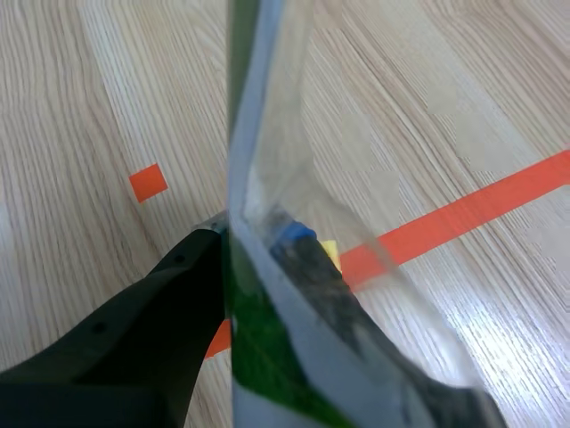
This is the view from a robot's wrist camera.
Kindly provide the distance between point [477, 267] and point [240, 199]. Give it in inches. Answer in a sentence. Answer: The estimated distance from point [240, 199] to point [477, 267] is 5.7 inches.
Is point [37, 286] nearer to the camera than point [84, 351], or the other way round? Answer in a sentence. Answer: Between point [84, 351] and point [37, 286], the one that comes first in depth is point [84, 351].
How far away does point [333, 209] sit from the point where this was shot in inches? Answer in a sentence. Answer: Point [333, 209] has a depth from the camera of 8.1 inches.
Distance between point [37, 286] and point [333, 209] please
Give it in inches. Answer in a sentence. Answer: Between point [37, 286] and point [333, 209], the distance is 6.9 inches.
Point [240, 199] — depth in inches? Answer in a sentence. Answer: In this image, the depth of point [240, 199] is roughly 7.8 inches.
What is the distance between the camera and point [477, 267] in inches? Answer in a sentence. Answer: Relative to the camera, point [477, 267] sits at a depth of 8.1 inches.
Estimate depth: point [414, 176]. Give it in inches. Answer in a sentence. Answer: Point [414, 176] appears at a camera distance of 8.9 inches.
